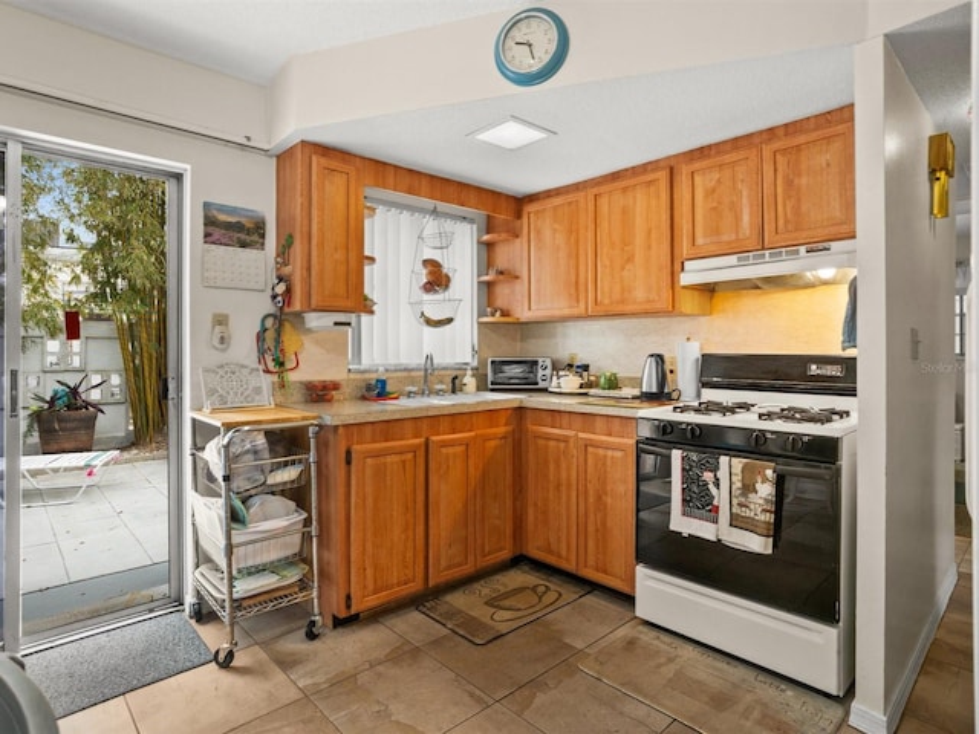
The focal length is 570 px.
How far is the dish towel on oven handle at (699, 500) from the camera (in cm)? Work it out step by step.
Opposite edges: (697, 452), (692, 536)
Actual size ≈ 35.0 cm
Size in pixels = sqrt((697 - 692)^2 + (536 - 452)^2) = 84 px
Depth = focal length * actual size / size in pixels = 570 * 35.0 / 84 = 237.5 cm
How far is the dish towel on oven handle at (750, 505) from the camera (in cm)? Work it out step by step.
Opposite edges: (748, 458), (747, 552)
Actual size ≈ 35.8 cm
Size in pixels = sqrt((748 - 747)^2 + (552 - 458)^2) = 94 px
Depth = focal length * actual size / size in pixels = 570 * 35.8 / 94 = 217.1 cm
